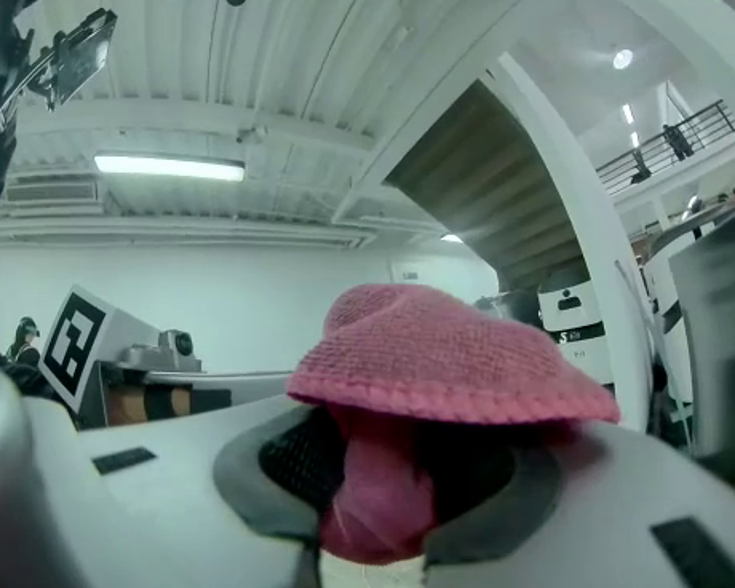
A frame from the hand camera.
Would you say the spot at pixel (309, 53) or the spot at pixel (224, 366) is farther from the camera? The spot at pixel (224, 366)
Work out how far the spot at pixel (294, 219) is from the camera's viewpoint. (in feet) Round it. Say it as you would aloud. Ten feet
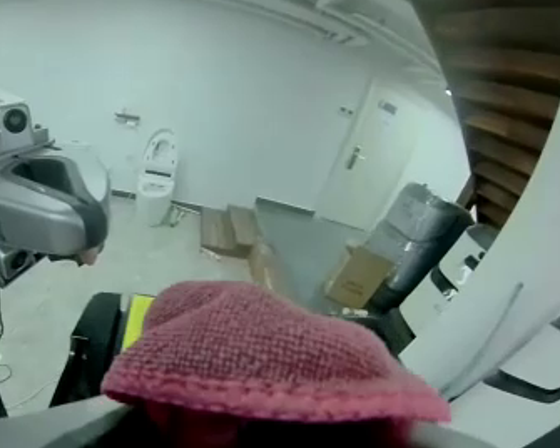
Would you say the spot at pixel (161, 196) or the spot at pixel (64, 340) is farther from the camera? The spot at pixel (161, 196)
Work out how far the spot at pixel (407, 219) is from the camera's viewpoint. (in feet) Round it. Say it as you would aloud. Seven feet
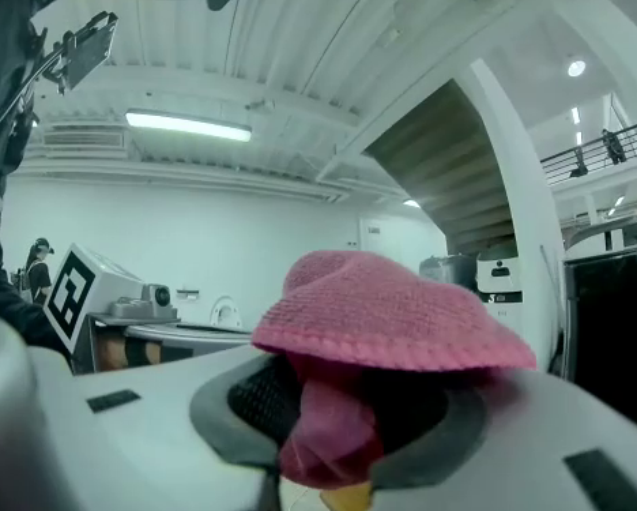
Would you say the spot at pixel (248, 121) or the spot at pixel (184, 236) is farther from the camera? The spot at pixel (184, 236)
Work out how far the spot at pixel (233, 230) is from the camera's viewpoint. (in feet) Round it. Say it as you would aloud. Nine feet
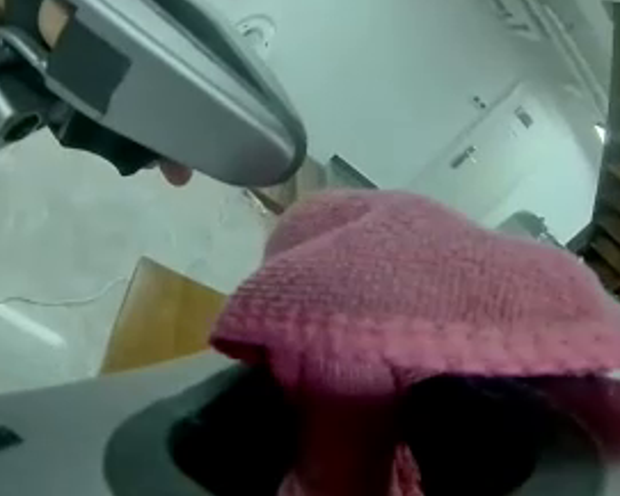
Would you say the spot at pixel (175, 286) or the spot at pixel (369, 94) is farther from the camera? The spot at pixel (369, 94)
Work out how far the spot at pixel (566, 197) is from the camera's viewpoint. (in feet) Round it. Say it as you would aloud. Thirteen feet
